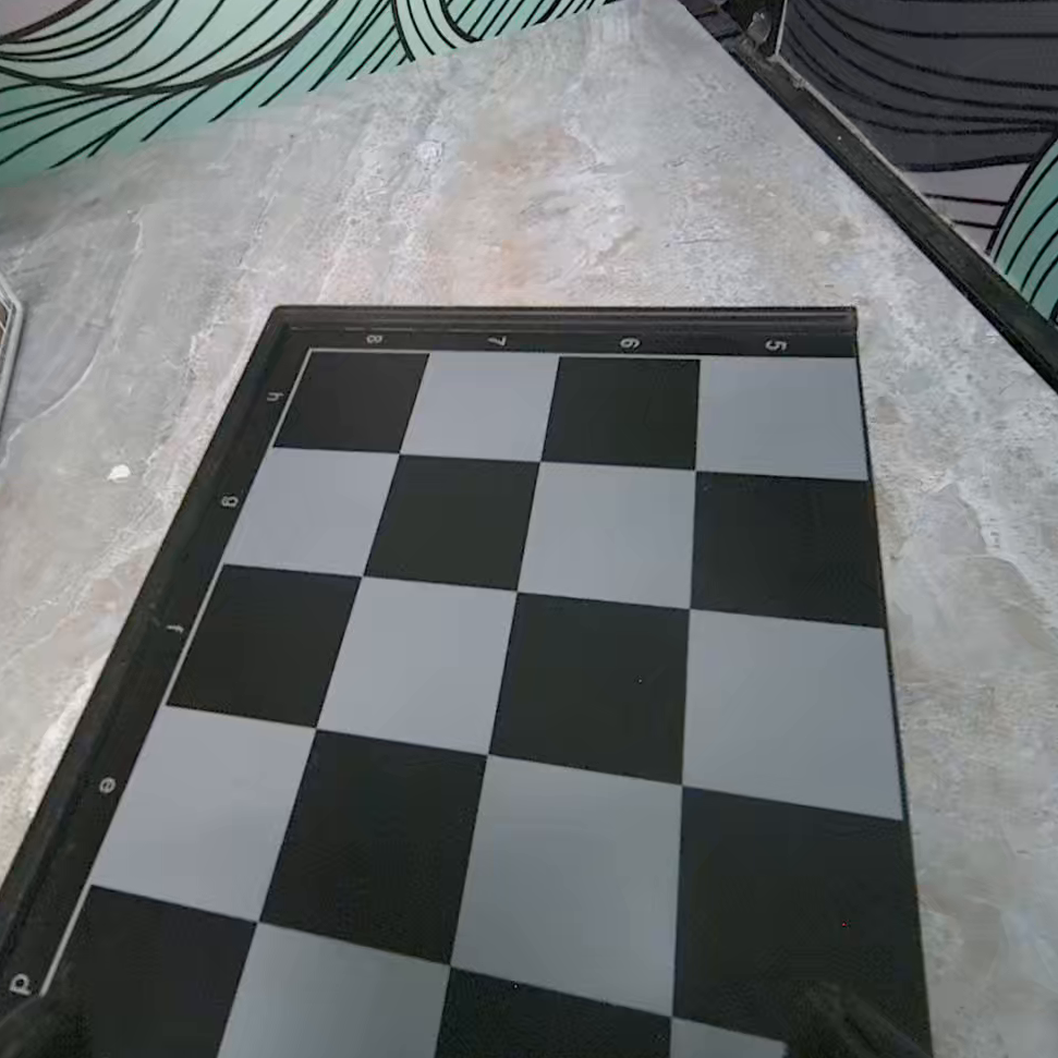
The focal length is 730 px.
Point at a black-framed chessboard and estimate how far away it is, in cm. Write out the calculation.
Position in the image: (467, 834)
Endpoints: (50, 791), (903, 793)
Size in the image = sqrt((903 - 50)^2 + (793 - 791)^2) = 853 px
True size ≈ 20.7 cm
Depth = focal length * true size / size in the image = 730 * 20.7 / 853 = 17.7 cm
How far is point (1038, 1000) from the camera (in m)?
0.15
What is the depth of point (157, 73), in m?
0.42
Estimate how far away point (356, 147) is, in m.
0.37
